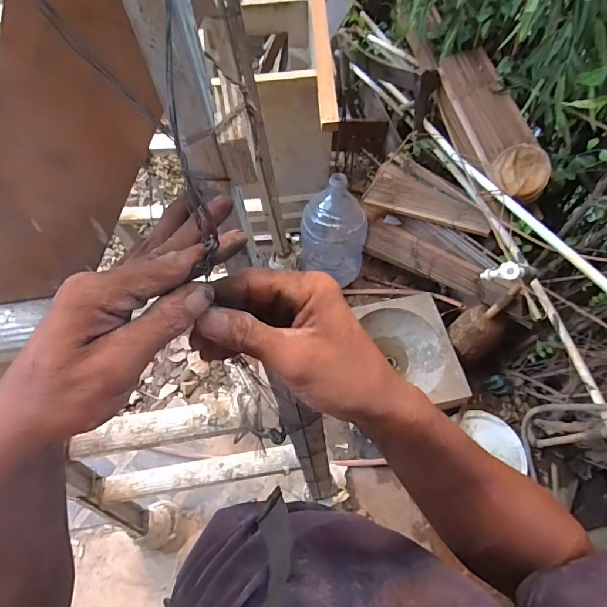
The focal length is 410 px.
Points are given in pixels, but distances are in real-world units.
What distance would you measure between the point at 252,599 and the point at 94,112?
34.1 centimetres

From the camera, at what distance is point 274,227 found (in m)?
1.283

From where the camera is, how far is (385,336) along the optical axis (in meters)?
1.541

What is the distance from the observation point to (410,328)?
1518 millimetres

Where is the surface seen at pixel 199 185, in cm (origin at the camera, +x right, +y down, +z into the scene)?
(-6.9, -7.8, 27.1)

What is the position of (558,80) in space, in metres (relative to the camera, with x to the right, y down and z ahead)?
(0.630, -0.550, 1.010)

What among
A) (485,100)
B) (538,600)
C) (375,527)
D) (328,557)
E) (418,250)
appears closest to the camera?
(538,600)

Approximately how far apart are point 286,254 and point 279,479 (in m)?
0.792

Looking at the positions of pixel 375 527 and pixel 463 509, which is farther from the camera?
pixel 375 527

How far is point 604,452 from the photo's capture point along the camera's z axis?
4.512ft

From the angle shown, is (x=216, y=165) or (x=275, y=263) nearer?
(x=216, y=165)

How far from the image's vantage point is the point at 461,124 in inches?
51.02

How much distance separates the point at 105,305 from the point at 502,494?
297 mm

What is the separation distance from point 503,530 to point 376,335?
1.238 metres

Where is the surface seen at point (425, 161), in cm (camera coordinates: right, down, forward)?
(46.7, -54.0, 156.0)

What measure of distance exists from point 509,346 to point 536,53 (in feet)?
3.243

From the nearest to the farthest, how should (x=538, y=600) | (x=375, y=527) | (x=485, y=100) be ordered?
(x=538, y=600) < (x=375, y=527) < (x=485, y=100)

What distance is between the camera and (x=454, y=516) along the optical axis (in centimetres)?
31.7

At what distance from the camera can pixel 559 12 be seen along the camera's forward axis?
979 millimetres

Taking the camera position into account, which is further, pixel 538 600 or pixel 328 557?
pixel 328 557

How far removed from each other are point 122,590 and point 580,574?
1.412m

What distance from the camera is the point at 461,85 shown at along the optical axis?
130.7 centimetres

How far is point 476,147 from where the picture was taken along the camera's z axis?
1.261 metres
